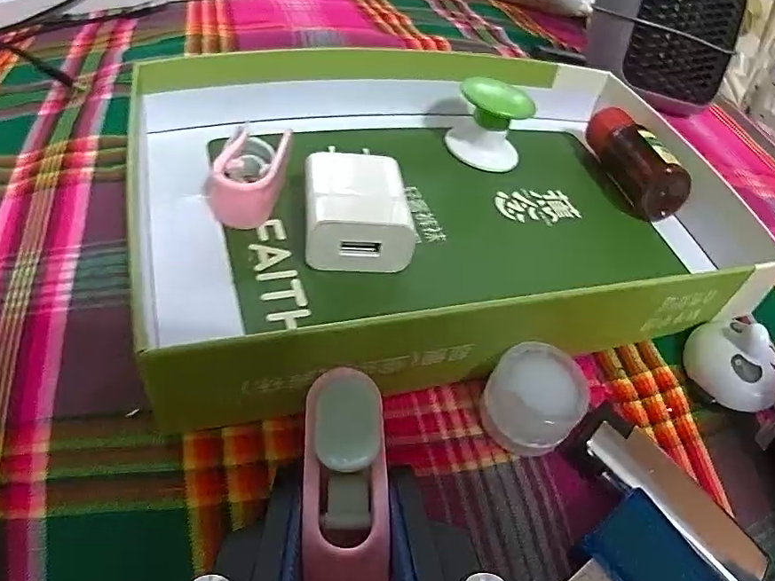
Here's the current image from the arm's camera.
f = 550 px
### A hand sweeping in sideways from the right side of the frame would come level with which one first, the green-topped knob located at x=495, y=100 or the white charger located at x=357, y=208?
The green-topped knob.

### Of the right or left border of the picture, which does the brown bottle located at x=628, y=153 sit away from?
Left.

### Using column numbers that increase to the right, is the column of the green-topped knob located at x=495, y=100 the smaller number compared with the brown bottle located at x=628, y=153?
Yes.

